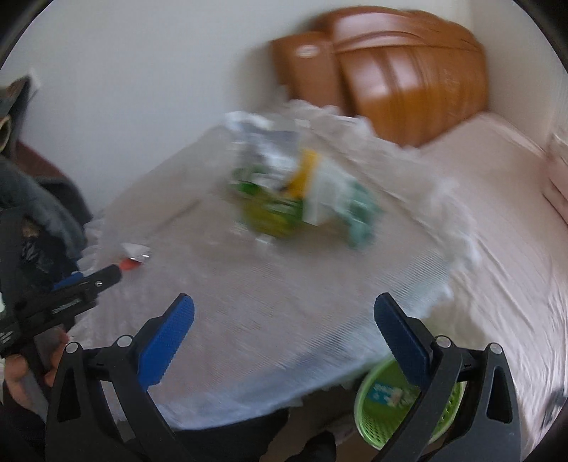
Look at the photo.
Query: is the surface at <173, 200> more distant from the lens than the surface at <121, 327>
Result: yes
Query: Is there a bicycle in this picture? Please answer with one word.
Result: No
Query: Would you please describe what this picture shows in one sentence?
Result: A gripper with blue-tipped fingers is held over a table with a pale lacy cover and a pile of colourful crumpled items, with curved brown panels behind it and part of a person at the left.
Query: What's the 3D distance the wooden headboard at pixel <401, 85> to the green bin at pixel <408, 402> (millimetres)? Reply in plain English.
Result: A straight line from the wooden headboard at pixel <401, 85> to the green bin at pixel <408, 402> would be 933mm long.
Query: the wooden headboard at pixel <401, 85> vs the surface at <219, 376>, which is further away
Reply in plain English.
Result: For the wooden headboard at pixel <401, 85> versus the surface at <219, 376>, the deeper object is the wooden headboard at pixel <401, 85>.
Query: The green bin at pixel <408, 402> is less than 200mm from camera, true?
Result: no
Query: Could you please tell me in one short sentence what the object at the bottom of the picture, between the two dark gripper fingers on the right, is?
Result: It is a round green bin.
